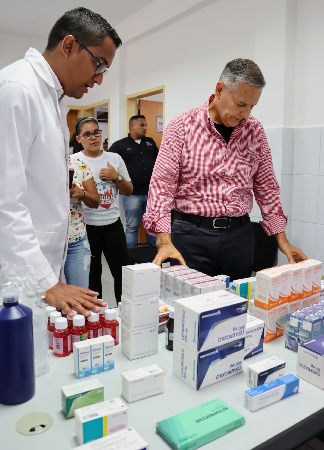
Among the black-framed glasses at pixel (101, 64) and the green medicine box at pixel (80, 396), which one is larger lengthwise?
The black-framed glasses.
Check whether the width of the older man in red checkered shirt at pixel (217, 180) is under 0.7 metres. Yes or no?
Yes.
The blue and white medicine box at pixel (209, 320) width? Answer in metres. Round it.
0.2 metres.
